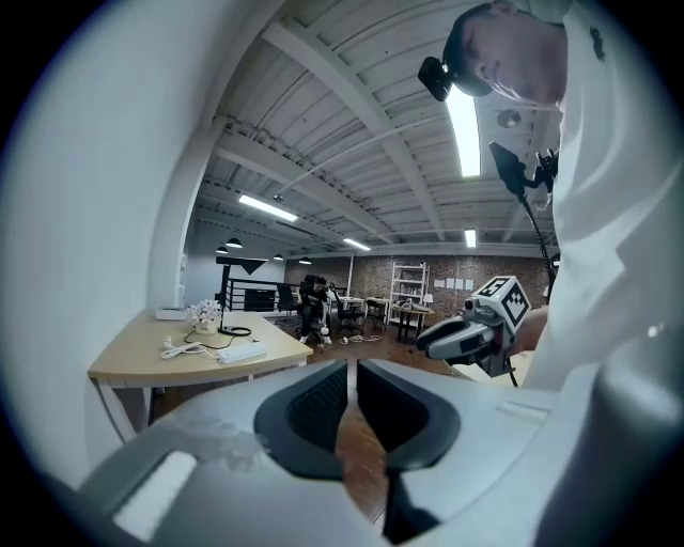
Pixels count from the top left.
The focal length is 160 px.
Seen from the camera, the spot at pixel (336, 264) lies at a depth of 5.29 metres.
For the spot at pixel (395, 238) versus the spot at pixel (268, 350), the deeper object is the spot at pixel (395, 238).
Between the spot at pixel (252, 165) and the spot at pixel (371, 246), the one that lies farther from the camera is the spot at pixel (371, 246).
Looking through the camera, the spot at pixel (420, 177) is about 2.00 metres away.
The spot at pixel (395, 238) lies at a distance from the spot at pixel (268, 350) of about 4.63 metres.
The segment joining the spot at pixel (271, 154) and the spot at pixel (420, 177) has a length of 2.16 metres.
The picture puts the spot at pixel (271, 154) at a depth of 1.87 metres.
